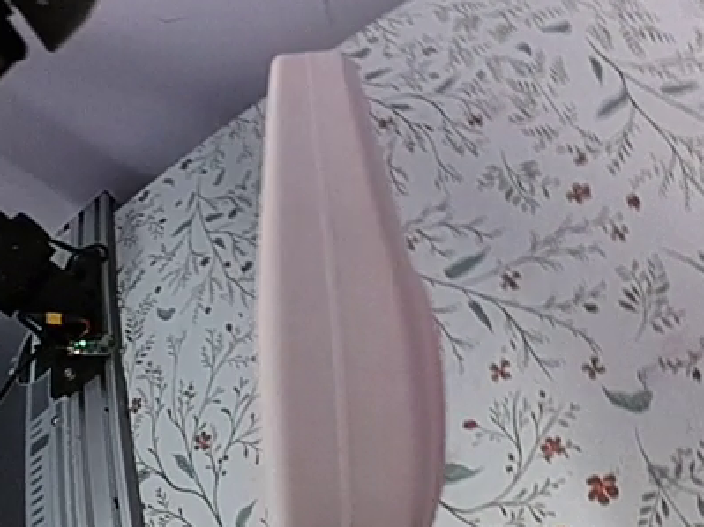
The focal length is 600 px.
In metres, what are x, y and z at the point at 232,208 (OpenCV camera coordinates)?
(-0.115, -0.053, 0.569)

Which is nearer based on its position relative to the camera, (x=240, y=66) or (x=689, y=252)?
(x=689, y=252)

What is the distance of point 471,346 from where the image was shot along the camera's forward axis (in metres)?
0.354

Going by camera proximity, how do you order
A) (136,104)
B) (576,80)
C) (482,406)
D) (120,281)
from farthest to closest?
(136,104) > (120,281) > (576,80) > (482,406)

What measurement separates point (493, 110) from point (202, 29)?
15.32 inches

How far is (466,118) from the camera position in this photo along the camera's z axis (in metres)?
0.485

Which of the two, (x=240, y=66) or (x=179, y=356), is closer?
(x=179, y=356)

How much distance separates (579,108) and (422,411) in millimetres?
434

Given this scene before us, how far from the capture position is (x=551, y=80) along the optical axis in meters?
0.463

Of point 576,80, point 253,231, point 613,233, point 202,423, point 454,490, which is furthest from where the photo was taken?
point 253,231

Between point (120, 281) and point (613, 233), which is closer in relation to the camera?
point (613, 233)

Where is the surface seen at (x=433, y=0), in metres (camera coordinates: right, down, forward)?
(0.093, -0.300, 0.639)

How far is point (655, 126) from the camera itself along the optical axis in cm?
38.2

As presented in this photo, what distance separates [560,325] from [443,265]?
0.097 metres

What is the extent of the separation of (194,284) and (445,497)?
0.311 m

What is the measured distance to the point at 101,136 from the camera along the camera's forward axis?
706 mm

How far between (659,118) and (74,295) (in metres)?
0.542

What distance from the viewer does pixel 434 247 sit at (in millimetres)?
416

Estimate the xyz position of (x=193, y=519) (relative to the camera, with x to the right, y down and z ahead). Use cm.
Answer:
(-10.6, 17.2, 37.0)

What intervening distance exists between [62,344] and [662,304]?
1.668 feet

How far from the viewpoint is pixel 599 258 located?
1.133ft

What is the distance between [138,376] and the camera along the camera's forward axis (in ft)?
1.597

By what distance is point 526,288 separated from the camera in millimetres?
359
